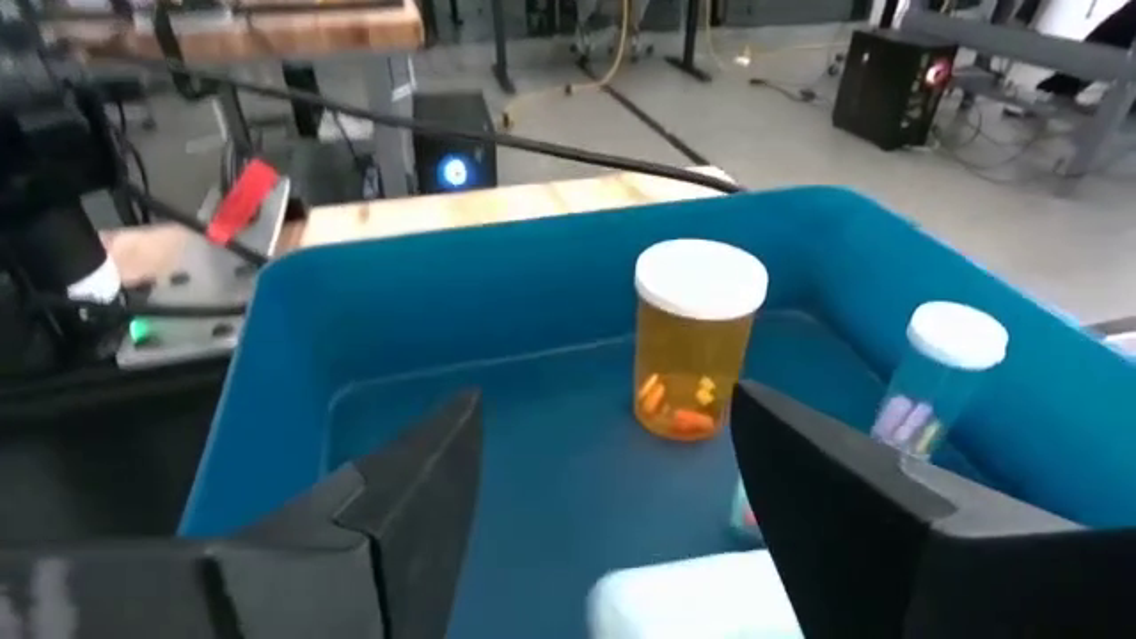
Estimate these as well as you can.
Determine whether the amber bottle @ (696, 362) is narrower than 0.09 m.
yep
